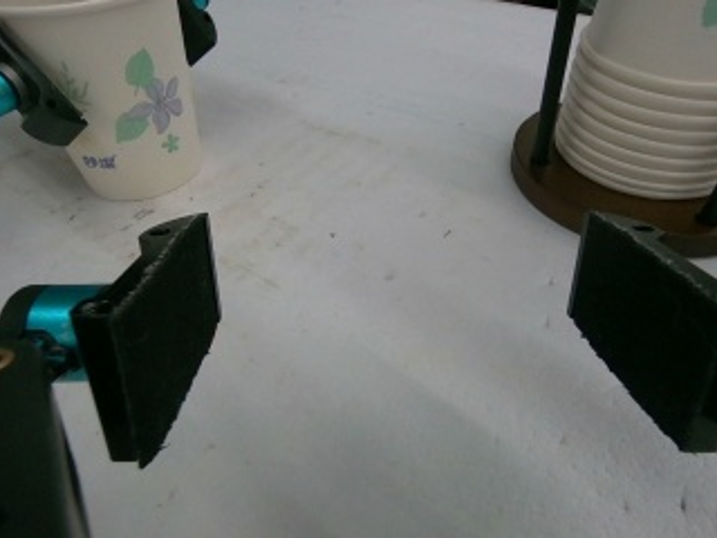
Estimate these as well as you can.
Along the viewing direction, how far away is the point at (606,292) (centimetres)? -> 10 centimeters
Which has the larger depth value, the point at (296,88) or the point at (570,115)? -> the point at (296,88)
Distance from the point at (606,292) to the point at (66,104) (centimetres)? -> 18 centimeters
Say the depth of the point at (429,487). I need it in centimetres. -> 12 centimeters
